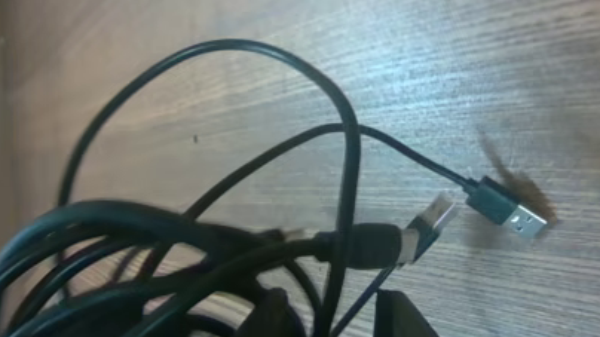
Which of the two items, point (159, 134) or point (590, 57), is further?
point (159, 134)

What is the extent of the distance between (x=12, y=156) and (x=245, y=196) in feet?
2.142

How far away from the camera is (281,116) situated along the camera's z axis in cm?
29.2

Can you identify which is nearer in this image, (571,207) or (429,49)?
(571,207)

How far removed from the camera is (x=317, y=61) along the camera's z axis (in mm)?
265

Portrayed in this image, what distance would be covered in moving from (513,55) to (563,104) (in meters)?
0.028

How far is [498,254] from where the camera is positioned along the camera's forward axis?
0.195 metres

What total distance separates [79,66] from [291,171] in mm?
378

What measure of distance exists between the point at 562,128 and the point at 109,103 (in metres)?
0.412

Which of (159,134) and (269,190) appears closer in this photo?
(269,190)

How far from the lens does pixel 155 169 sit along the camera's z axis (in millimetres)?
430

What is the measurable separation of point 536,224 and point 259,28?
7.89 inches

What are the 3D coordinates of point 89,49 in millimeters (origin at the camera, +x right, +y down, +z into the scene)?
(-223, -128, 524)

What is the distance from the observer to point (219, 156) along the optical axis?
351mm

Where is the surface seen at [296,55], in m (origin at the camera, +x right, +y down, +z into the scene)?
(-0.002, -0.066, 0.278)

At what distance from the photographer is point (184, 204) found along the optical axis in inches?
15.56

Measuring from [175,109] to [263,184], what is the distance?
0.408 ft

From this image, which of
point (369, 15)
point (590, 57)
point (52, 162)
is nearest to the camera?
point (590, 57)

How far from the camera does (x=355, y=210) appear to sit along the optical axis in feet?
0.832

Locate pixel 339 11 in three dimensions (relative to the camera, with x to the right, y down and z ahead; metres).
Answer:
(0.021, -0.083, 0.249)

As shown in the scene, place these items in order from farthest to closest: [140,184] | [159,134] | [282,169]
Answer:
[140,184] → [159,134] → [282,169]

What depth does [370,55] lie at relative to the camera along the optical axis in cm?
23.6

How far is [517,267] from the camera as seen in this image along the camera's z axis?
0.190 metres
